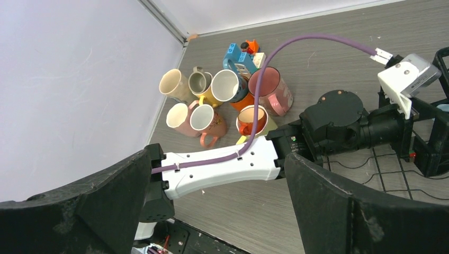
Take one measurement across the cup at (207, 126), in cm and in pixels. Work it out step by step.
Real size ≈ 10.9 cm
Edge pixels: (193, 111), (218, 138)
Size in pixels = √((218 - 193)² + (138 - 111)²) = 37 px
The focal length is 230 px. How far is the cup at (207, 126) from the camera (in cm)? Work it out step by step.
Distance = focal length · real size / size in pixels = 230 · 10.9 / 37 = 67.8 cm
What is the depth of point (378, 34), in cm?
57.8
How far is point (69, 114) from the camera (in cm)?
73.2
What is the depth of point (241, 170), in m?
0.338
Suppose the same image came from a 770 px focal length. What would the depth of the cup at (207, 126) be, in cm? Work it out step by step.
Distance = focal length · real size / size in pixels = 770 · 10.9 / 37 = 226.8 cm
